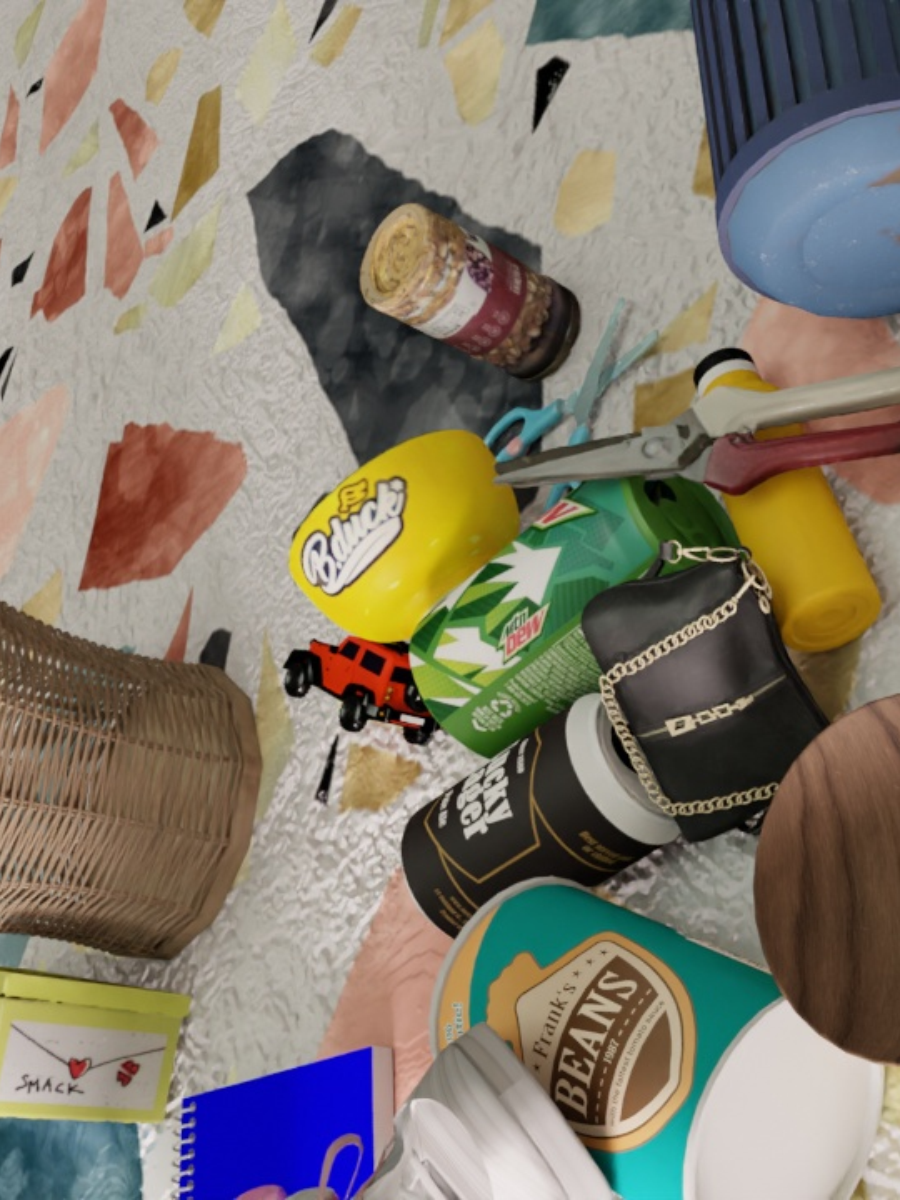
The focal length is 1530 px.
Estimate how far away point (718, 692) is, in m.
0.576
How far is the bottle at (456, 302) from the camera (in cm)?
78.6
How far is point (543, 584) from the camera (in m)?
0.642
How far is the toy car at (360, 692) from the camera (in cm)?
80.8
